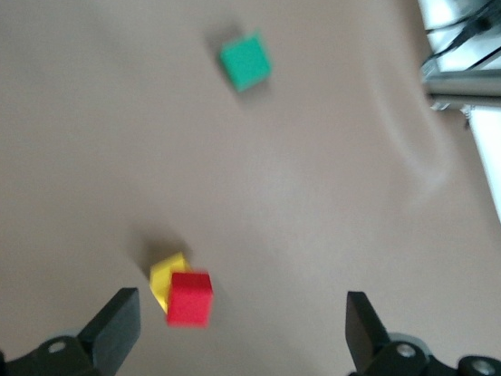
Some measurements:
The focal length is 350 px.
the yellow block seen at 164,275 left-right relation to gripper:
left
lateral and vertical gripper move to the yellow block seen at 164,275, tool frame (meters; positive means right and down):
-0.125, 0.093
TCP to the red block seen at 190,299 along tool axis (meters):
0.250
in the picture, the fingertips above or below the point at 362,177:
below
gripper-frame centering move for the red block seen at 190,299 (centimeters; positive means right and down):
-8.0, 10.5
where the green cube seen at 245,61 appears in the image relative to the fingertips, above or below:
above
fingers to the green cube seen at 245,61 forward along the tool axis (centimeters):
27.3
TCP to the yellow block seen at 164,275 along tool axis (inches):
11.7
